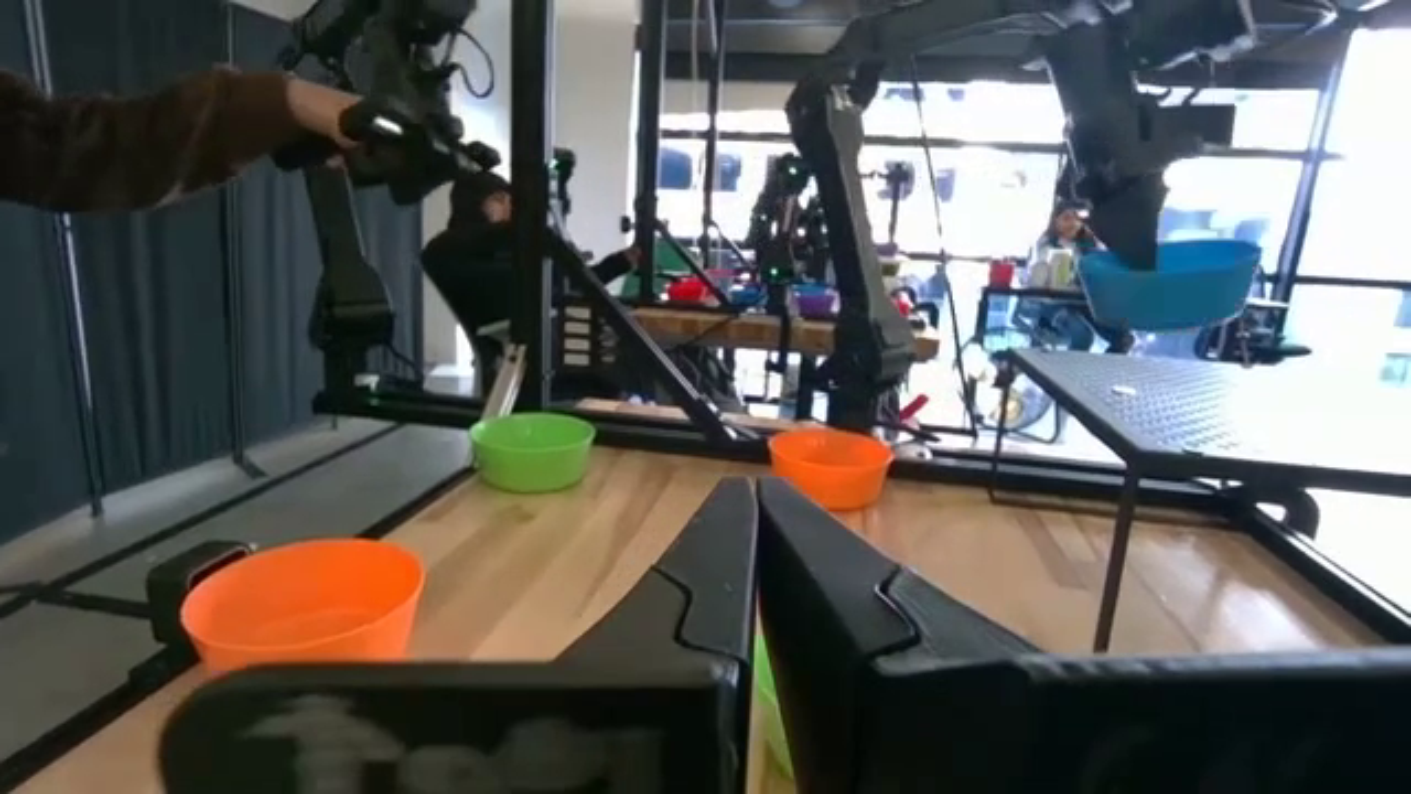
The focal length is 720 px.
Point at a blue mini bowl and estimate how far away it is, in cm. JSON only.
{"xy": [1178, 296], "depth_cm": 53.6}
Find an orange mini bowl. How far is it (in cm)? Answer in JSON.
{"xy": [311, 603], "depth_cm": 43.0}
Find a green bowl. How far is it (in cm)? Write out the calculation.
Pixel: (532, 448)
Edge pixels: (472, 453), (589, 453)
Apparent size = 589 - 472 = 117 px
Real size: about 10.9 cm
Distance from the camera = focal length * real size / apparent size = 720 * 10.9 / 117 = 67.1 cm
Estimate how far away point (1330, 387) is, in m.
0.54
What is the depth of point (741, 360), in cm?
185.9
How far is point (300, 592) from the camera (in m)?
0.43
